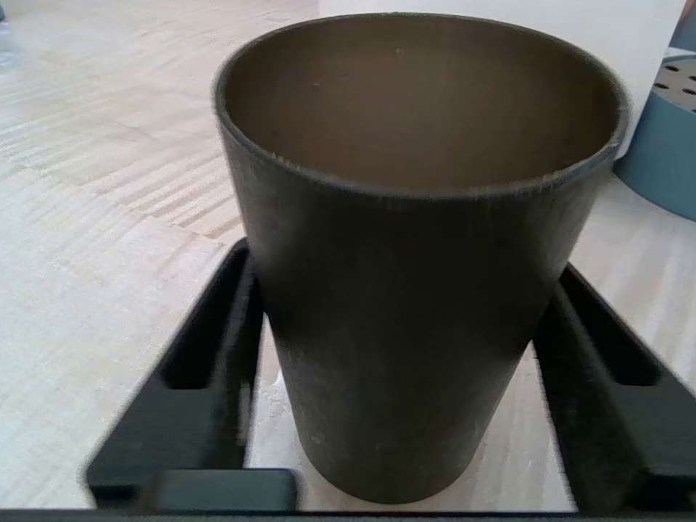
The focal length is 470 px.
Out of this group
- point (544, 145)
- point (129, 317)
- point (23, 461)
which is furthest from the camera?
point (129, 317)

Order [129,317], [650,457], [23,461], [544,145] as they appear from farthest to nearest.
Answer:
[129,317] > [23,461] > [544,145] > [650,457]

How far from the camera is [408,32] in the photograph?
0.349 feet

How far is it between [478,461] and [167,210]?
8.74 inches

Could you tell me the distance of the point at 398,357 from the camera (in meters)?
0.079

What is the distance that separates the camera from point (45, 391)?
0.195 metres

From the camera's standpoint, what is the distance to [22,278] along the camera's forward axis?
0.243 meters

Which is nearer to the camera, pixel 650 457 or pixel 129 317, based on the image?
pixel 650 457

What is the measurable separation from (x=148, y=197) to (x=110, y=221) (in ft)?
0.094

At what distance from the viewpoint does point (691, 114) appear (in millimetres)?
244

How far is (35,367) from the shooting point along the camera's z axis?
204mm

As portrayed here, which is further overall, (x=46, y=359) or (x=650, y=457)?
(x=46, y=359)

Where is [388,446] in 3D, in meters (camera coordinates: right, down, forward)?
(0.009, 0.041, 0.103)

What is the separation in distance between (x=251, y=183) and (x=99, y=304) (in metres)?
0.198

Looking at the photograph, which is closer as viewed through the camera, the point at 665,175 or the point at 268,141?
the point at 268,141

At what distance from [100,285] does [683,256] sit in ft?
1.013

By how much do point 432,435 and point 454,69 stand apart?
0.082 m

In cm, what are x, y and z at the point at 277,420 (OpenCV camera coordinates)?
(-2.5, 5.8, 17.1)

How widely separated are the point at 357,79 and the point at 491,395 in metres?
0.077

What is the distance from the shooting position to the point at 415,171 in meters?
0.123

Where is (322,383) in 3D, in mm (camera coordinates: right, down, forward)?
(-5, 24, 94)

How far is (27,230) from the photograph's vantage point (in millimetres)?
271

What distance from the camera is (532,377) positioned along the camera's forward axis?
19.3cm
